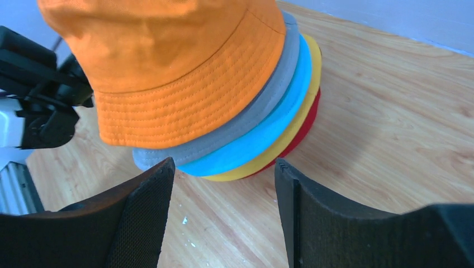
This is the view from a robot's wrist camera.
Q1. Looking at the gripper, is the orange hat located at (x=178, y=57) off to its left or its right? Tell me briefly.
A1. Left, I think.

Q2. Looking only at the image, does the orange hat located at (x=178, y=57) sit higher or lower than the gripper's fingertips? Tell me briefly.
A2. The orange hat located at (x=178, y=57) is higher in the image.

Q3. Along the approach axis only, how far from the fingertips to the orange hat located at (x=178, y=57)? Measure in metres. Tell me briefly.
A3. 0.082 m from the fingertips.

